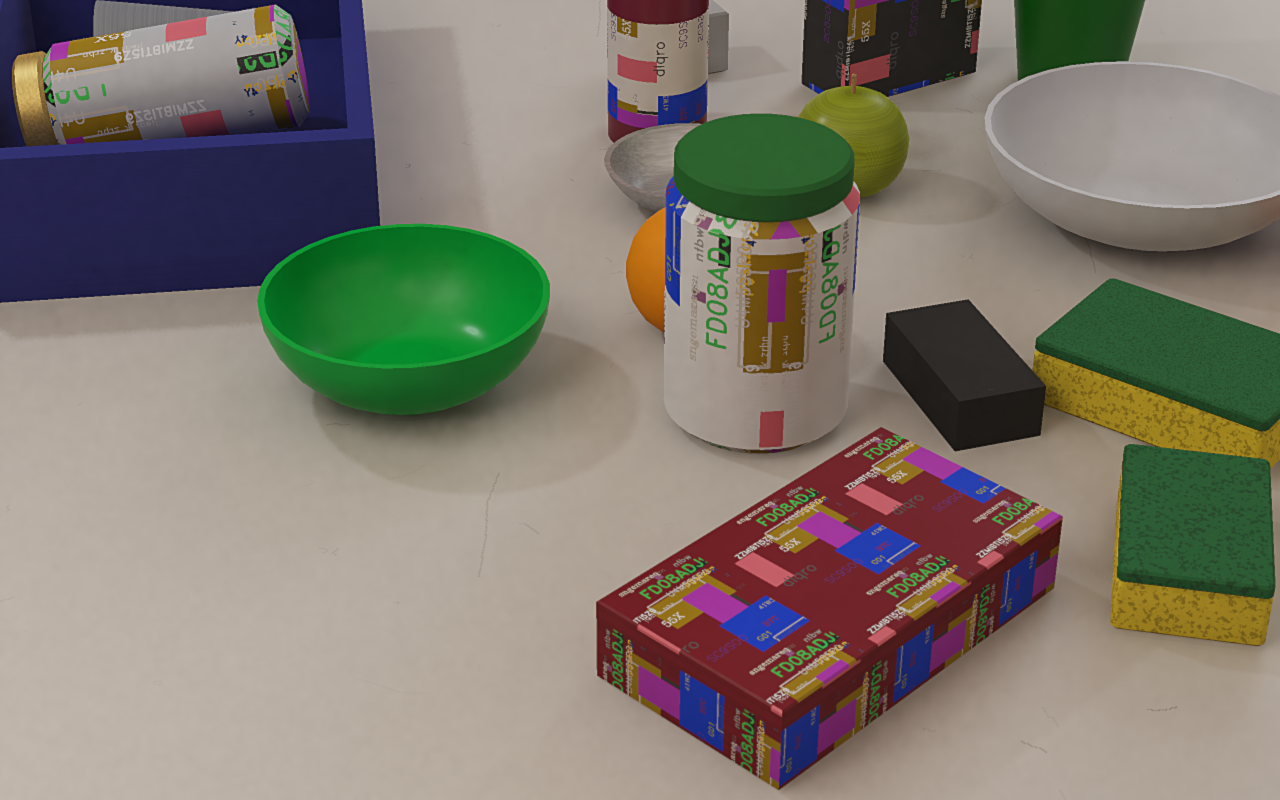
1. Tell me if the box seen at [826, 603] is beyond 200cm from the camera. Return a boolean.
false
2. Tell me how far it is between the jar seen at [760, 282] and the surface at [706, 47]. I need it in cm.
31.5cm
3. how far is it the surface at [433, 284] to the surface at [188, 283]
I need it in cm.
12.5cm
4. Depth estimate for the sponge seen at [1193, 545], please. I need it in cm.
87.8cm
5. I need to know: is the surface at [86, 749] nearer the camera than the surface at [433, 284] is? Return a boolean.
true
